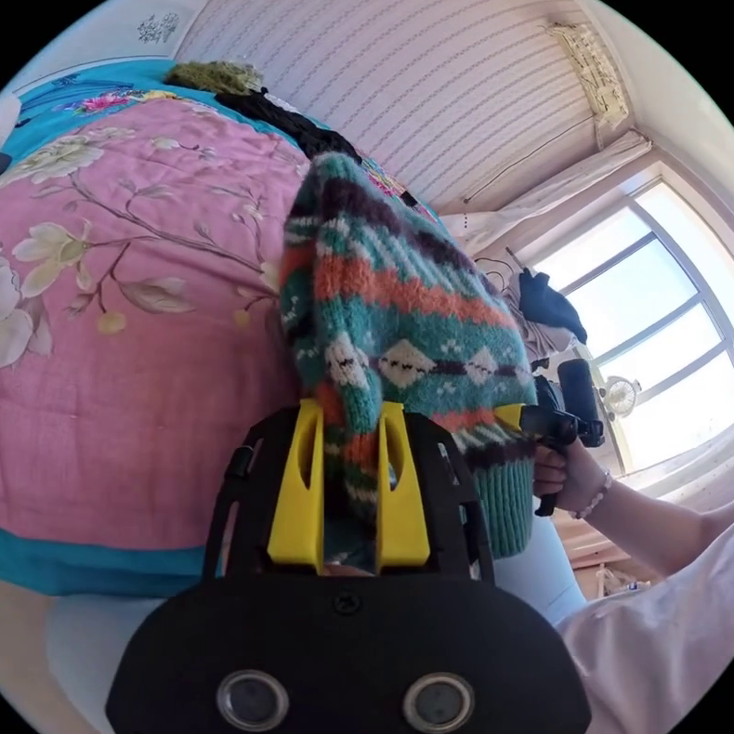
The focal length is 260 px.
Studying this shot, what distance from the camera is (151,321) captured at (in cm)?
13.8

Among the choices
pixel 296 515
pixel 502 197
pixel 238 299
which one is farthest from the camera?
pixel 502 197

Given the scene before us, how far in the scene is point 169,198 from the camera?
0.19m

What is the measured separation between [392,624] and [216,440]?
13.9 centimetres

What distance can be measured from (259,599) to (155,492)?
109 millimetres

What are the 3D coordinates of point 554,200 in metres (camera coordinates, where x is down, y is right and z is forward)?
(-1.342, 1.449, 1.514)

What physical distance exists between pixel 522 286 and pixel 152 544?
922 millimetres

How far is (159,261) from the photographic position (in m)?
0.16

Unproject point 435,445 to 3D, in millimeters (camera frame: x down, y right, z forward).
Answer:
(29, 26, 92)

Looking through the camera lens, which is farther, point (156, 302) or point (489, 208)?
point (489, 208)

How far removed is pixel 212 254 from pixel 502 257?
7.756 ft

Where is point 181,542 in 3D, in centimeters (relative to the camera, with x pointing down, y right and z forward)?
(8.9, -9.8, 9.5)

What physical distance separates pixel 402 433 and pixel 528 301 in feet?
2.60

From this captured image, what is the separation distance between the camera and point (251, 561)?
51 mm

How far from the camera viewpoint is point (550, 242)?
5.939 feet

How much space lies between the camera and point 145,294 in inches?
5.52

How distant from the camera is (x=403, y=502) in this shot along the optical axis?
0.231ft

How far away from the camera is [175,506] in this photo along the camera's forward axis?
103 mm

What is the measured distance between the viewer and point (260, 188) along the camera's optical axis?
315 millimetres

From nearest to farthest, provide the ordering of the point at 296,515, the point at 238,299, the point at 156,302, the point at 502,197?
the point at 296,515 < the point at 156,302 < the point at 238,299 < the point at 502,197

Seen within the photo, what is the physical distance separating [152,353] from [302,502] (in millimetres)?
141

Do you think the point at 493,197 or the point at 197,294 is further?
the point at 493,197
